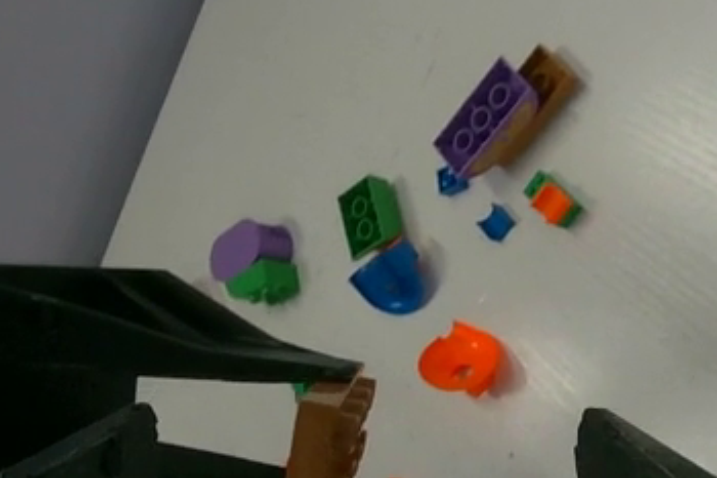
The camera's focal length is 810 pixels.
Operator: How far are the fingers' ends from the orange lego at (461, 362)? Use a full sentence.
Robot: The gap between the jaw tips and the orange lego at (461, 362) is about 32.3 centimetres.
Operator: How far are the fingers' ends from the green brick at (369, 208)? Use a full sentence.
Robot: The gap between the jaw tips and the green brick at (369, 208) is about 38.1 centimetres.
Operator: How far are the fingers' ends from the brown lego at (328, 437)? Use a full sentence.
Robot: The gap between the jaw tips and the brown lego at (328, 437) is about 4.3 centimetres.
